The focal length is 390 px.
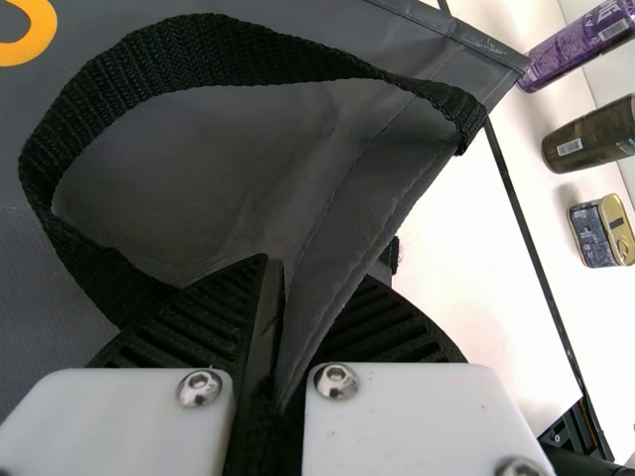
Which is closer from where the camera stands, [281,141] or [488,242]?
[281,141]

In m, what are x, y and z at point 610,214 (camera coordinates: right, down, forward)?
(0.399, -0.023, 0.521)

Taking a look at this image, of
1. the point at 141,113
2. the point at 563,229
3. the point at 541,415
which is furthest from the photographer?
the point at 563,229

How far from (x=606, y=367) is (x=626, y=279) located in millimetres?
158

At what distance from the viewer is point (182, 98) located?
23.1cm

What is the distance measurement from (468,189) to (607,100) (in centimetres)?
39.7

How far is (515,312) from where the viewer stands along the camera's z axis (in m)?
0.461

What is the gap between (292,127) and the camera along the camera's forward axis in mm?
251

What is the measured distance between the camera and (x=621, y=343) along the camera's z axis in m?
0.564

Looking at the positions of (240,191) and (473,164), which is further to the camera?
(473,164)

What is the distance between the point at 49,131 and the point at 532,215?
0.533 metres

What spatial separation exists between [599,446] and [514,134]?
425 mm

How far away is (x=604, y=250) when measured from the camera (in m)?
0.522

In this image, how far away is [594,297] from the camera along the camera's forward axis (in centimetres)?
55.1

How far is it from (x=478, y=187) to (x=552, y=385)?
0.260m

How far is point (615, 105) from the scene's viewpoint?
480 millimetres

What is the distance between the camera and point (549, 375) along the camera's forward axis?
47.3 cm

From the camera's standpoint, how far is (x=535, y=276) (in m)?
0.491

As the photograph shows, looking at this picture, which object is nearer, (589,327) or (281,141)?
(281,141)

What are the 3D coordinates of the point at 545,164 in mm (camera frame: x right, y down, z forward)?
(327, -97, 551)

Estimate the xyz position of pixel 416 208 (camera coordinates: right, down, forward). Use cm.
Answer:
(10.6, -2.5, 41.4)

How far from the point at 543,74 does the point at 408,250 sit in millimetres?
355

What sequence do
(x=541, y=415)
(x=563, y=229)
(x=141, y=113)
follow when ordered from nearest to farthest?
(x=141, y=113), (x=541, y=415), (x=563, y=229)
